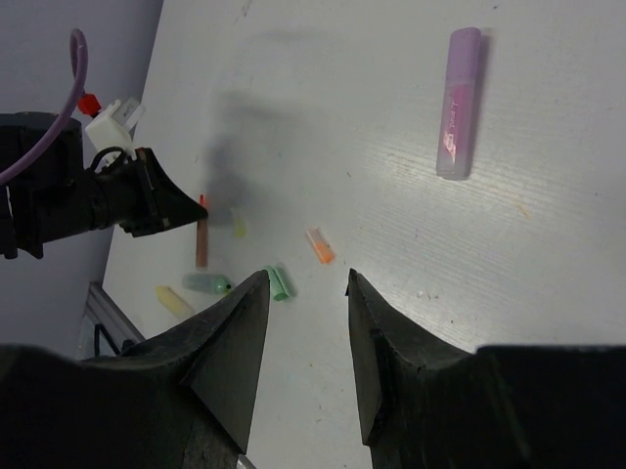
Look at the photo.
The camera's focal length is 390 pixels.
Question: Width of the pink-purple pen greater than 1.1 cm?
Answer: yes

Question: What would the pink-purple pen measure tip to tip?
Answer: 11.9 cm

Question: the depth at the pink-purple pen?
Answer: 30.6 cm

